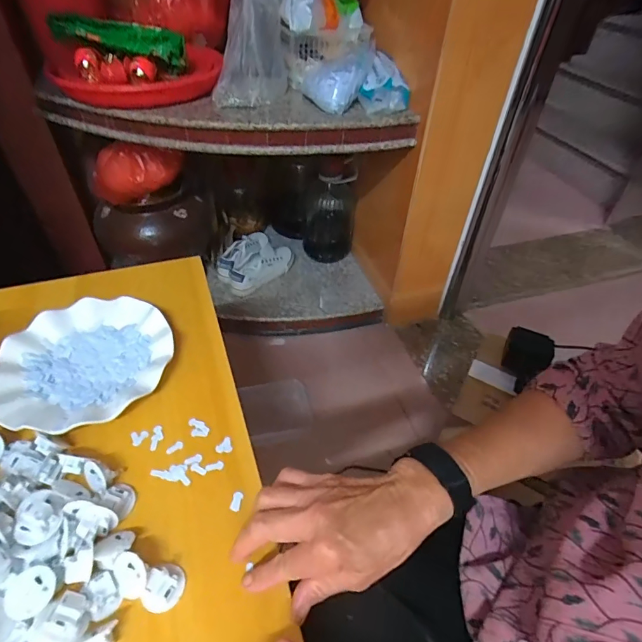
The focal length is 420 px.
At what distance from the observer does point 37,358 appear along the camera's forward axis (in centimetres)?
47.6

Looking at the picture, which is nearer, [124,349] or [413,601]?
[413,601]

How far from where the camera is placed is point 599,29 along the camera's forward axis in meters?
1.813

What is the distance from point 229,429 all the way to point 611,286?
4.756ft

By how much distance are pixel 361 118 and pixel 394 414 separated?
27.51 inches

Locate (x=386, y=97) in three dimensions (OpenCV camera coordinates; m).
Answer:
(0.134, -0.457, 0.856)

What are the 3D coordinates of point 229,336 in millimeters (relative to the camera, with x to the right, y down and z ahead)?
(-262, 44, 1193)

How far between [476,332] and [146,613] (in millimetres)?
1141

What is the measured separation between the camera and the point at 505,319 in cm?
130.6

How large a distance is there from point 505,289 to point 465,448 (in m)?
1.141

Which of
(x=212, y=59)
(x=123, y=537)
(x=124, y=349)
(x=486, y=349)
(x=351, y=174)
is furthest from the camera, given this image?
(x=351, y=174)

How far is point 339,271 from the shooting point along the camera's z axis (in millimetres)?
1366

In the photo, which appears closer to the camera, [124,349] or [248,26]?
[124,349]

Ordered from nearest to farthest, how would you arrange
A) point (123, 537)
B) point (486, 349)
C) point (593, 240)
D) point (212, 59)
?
point (123, 537) < point (486, 349) < point (212, 59) < point (593, 240)

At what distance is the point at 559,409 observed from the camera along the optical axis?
366mm

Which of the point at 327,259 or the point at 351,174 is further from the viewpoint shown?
the point at 327,259

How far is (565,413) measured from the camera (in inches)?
14.32

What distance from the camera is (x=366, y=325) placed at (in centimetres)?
126.1

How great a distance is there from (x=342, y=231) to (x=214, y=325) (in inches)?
34.84

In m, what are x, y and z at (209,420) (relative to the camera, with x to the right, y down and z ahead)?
(-0.117, 0.105, 0.441)

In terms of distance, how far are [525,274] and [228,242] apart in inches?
39.72

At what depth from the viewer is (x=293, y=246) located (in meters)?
1.486

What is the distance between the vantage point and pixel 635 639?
247 mm
